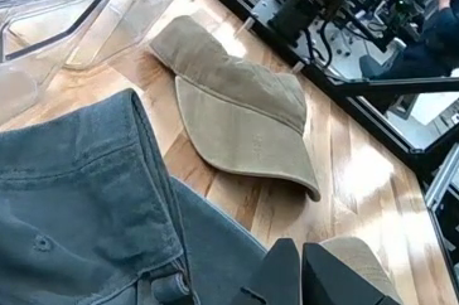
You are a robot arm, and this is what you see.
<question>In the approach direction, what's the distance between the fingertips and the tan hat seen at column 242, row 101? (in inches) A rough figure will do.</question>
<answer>13</answer>
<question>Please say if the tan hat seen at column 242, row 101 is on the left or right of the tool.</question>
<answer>left</answer>
